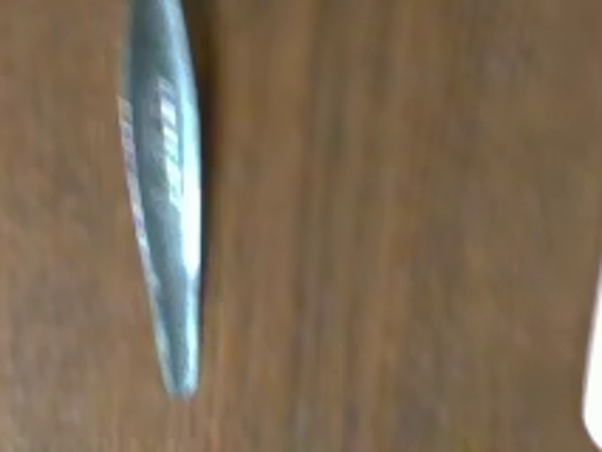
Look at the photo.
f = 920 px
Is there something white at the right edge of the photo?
Yes, partly in view
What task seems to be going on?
It's not clear, but the camera may be moving in to pick up the shiny, tapered object.
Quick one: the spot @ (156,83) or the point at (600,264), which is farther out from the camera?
the point at (600,264)
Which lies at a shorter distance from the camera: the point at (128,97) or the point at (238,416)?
the point at (128,97)
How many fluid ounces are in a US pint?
16 fluid ounces
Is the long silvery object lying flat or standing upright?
Lying flat
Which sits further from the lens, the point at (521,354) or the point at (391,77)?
the point at (521,354)
